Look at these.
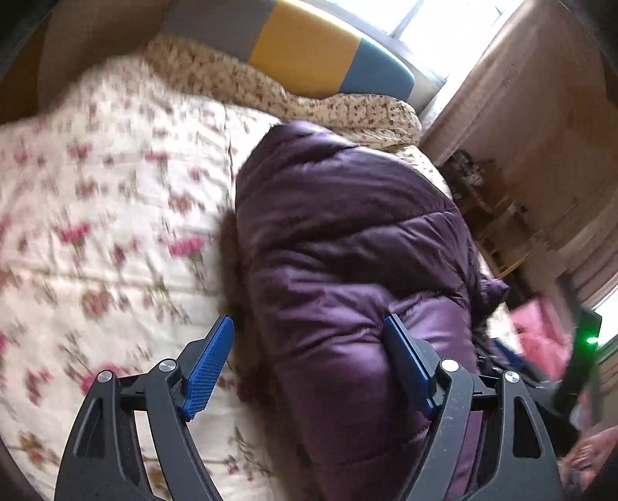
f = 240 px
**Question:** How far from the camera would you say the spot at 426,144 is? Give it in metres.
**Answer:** 1.226 m

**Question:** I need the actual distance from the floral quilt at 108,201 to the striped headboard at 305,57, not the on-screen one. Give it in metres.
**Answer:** 0.864 m

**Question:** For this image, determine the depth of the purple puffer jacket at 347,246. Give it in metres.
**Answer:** 0.138 m

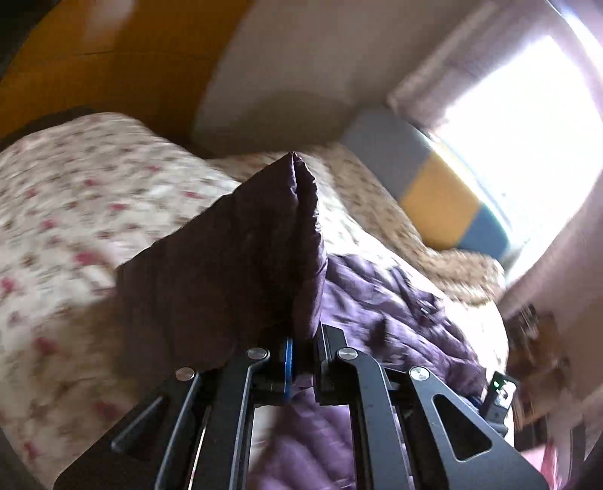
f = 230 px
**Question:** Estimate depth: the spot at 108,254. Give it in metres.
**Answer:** 0.194 m

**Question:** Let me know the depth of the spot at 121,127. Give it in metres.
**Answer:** 0.341 m

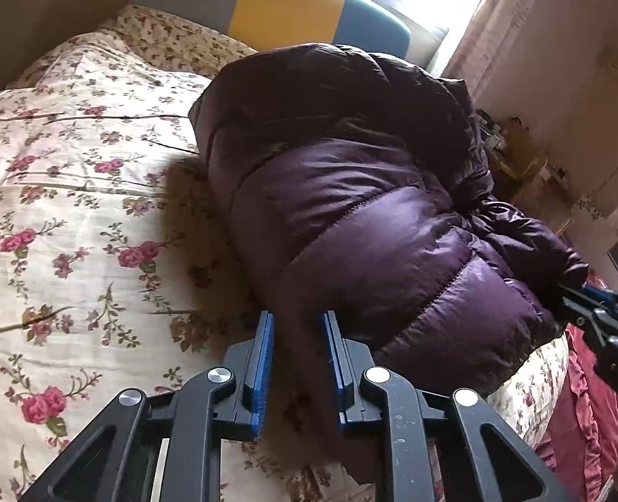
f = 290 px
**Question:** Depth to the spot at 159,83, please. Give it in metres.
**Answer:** 0.485 m

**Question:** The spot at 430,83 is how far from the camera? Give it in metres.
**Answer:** 0.178 m

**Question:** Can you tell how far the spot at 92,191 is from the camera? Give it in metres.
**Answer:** 0.195 m

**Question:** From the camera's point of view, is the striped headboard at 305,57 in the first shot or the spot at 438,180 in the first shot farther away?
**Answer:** The spot at 438,180 in the first shot

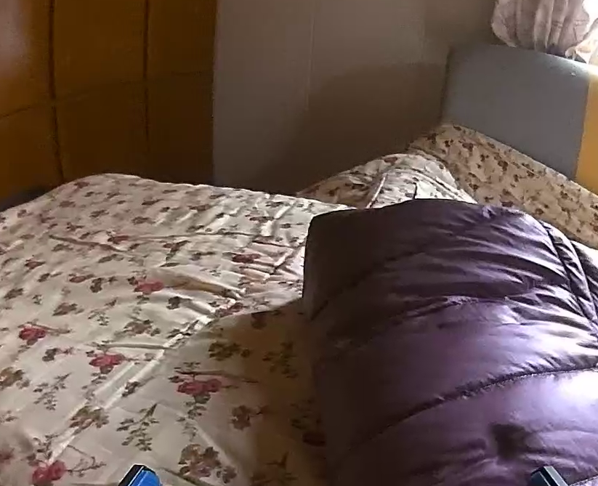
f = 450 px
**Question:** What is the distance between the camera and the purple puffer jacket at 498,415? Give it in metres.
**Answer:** 0.160 m

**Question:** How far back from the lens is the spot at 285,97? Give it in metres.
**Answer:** 1.654 m

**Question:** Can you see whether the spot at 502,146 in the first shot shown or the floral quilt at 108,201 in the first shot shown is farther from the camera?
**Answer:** The spot at 502,146 in the first shot shown

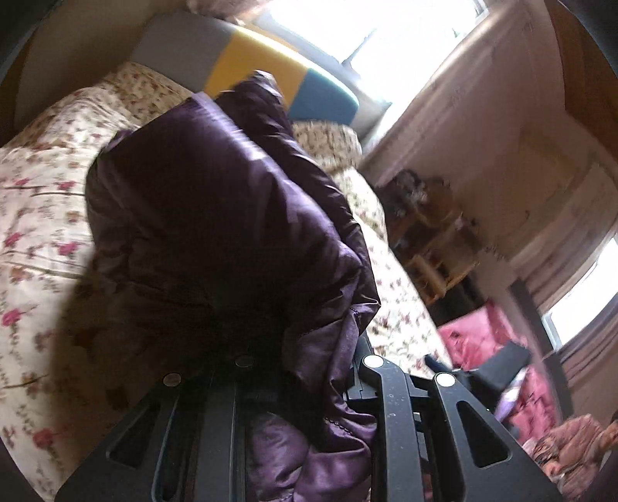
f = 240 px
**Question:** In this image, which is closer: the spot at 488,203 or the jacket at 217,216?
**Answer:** The jacket at 217,216

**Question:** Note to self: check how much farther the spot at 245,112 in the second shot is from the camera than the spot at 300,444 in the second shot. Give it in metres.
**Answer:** 1.049 m

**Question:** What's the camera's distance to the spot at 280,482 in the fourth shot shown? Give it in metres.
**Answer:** 0.228 m

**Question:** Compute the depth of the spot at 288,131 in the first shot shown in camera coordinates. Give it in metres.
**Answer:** 0.175 m

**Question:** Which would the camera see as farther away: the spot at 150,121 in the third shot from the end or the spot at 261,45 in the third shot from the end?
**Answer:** The spot at 261,45 in the third shot from the end

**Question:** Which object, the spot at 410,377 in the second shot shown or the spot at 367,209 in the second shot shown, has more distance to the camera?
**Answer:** The spot at 367,209 in the second shot shown

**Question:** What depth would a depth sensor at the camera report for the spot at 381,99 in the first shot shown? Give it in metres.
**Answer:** 0.855 m

